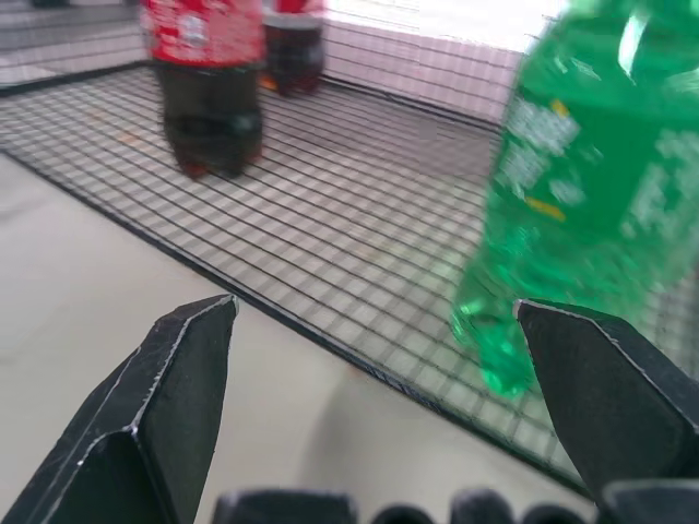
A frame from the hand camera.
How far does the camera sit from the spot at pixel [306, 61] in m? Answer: 0.368 meters
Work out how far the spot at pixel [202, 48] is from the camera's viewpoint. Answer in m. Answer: 0.214 meters
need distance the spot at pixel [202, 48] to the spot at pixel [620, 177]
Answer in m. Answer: 0.197 meters
